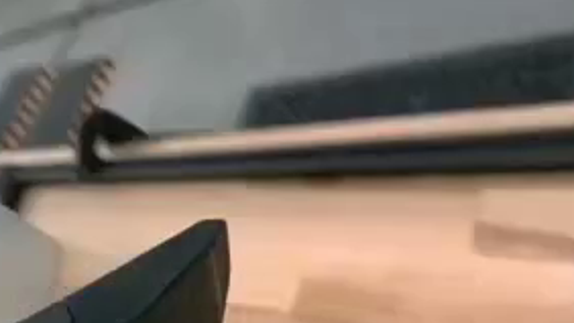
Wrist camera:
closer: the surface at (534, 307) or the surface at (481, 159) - the surface at (534, 307)
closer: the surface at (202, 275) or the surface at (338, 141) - the surface at (202, 275)
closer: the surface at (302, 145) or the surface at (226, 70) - the surface at (302, 145)
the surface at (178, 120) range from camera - 235 centimetres
